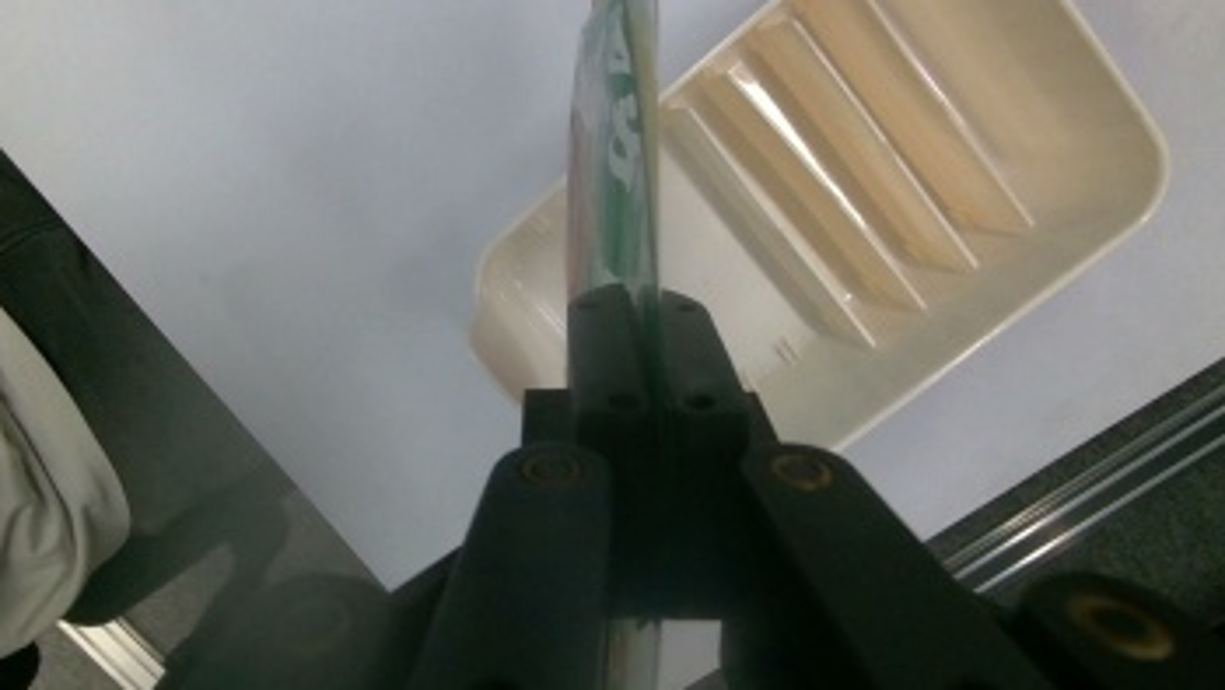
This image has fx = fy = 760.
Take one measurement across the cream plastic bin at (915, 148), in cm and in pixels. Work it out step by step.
Real span ≈ 15.0 cm
Opposite edges: (766, 7), (1002, 325)
Span in the image = √((1002 − 766)² + (325 − 7)²) = 396 px
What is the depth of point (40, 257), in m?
0.503
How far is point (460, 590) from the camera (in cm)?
5.8
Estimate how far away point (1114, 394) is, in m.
0.371
